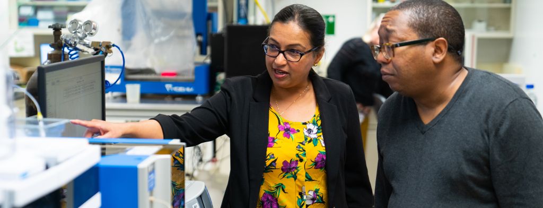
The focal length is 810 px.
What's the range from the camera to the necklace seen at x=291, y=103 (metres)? approx. 3.016 m
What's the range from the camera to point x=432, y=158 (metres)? approx. 2.547 m
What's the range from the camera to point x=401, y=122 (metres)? approx. 2.717 m
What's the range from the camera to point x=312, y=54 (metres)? approx. 2.962 m
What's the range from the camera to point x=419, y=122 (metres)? approx. 2.636 m
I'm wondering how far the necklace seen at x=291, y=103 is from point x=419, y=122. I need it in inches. approx. 22.1 in
